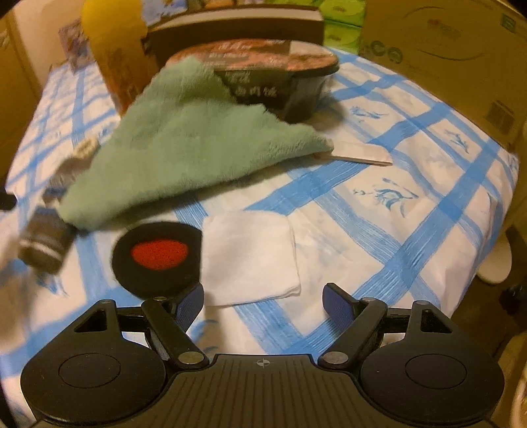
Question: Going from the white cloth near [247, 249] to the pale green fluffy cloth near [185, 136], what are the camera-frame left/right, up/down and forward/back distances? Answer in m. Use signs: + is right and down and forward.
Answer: -0.064, -0.107, 0.028

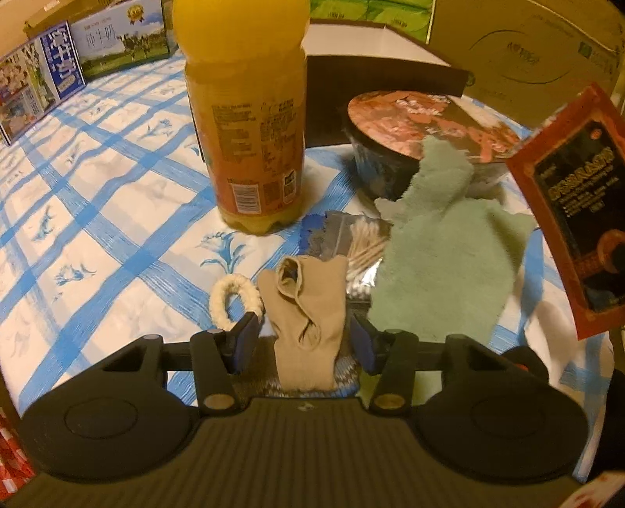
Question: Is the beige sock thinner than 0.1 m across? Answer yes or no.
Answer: Yes

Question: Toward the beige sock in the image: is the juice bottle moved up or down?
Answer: down

